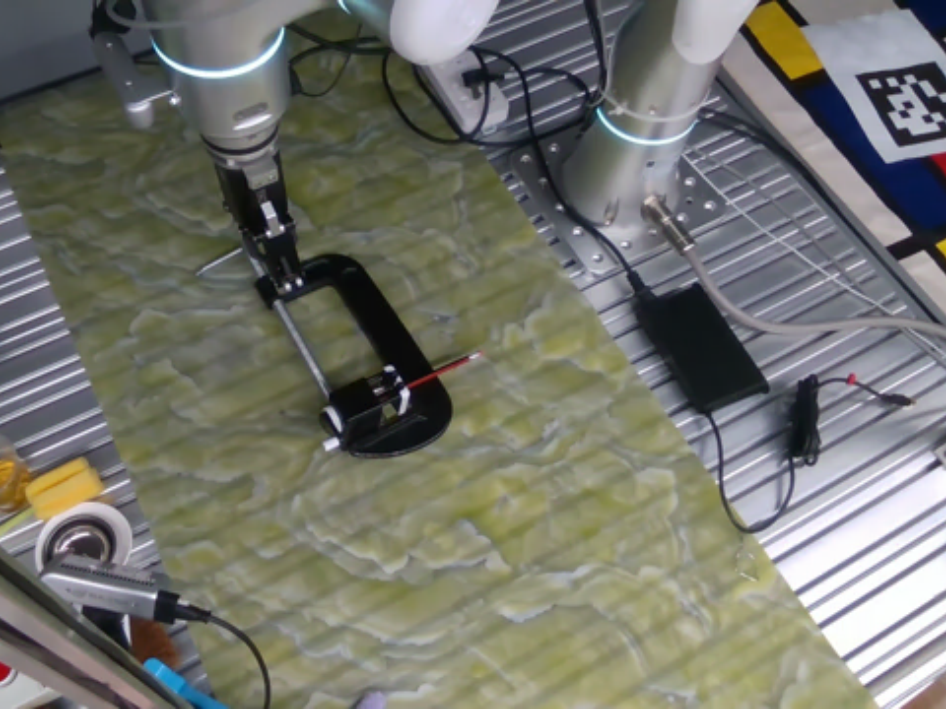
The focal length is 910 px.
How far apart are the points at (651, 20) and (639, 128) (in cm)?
14.4
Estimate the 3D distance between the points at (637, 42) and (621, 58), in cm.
3.4
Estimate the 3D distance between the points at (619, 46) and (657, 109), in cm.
8.2
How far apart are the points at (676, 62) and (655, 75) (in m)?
0.03
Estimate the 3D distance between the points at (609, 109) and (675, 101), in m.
0.08
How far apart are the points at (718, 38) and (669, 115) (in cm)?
11.2
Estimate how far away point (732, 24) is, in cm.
93.3
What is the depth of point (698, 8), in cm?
88.2
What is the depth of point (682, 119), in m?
1.05
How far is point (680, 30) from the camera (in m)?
0.92
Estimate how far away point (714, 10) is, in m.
0.89
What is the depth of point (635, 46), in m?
0.98
